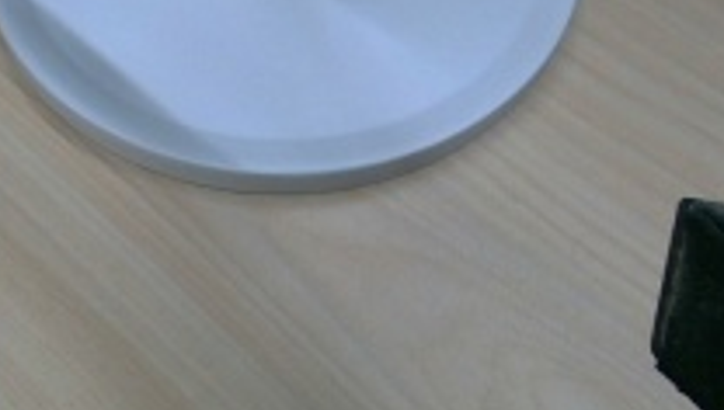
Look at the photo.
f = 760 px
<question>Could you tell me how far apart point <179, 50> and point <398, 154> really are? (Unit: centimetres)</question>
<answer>7.6</answer>
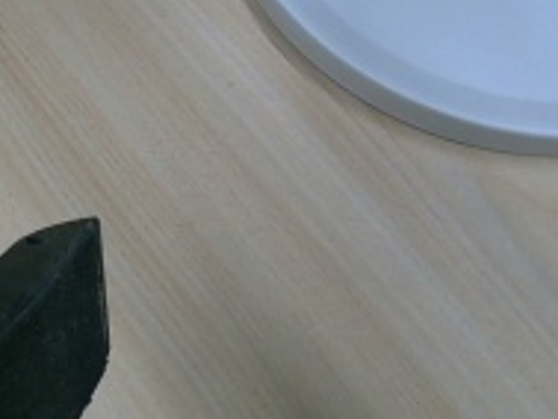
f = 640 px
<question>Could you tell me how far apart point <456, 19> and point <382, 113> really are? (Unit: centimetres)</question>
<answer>3.8</answer>
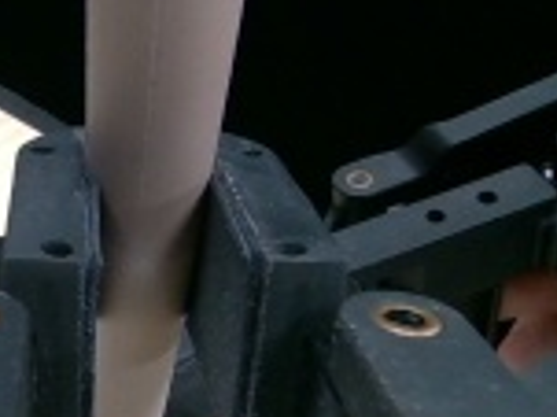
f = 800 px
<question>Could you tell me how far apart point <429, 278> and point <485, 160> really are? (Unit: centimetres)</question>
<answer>2.8</answer>
